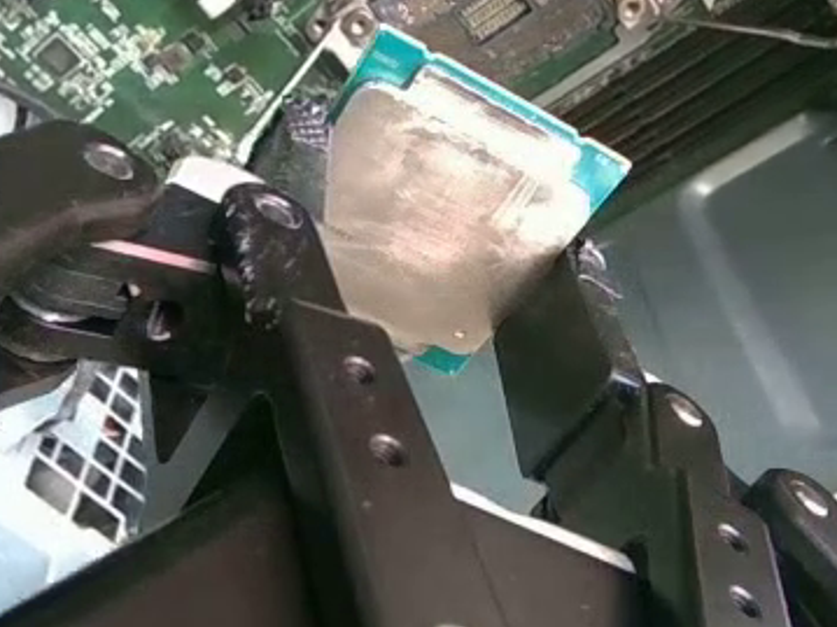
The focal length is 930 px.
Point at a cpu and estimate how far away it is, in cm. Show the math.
Position in the image: (434, 201)
Edges: (327, 145), (539, 268)
Size in pixels = sqrt((539 - 327)**2 + (268 - 145)**2) = 245 px
Real size ~ 4.0 cm
Depth = focal length * real size / size in pixels = 930 * 4.0 / 245 = 15.2 cm
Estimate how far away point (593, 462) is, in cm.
11.9
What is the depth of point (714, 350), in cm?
26.3
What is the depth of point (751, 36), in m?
0.291
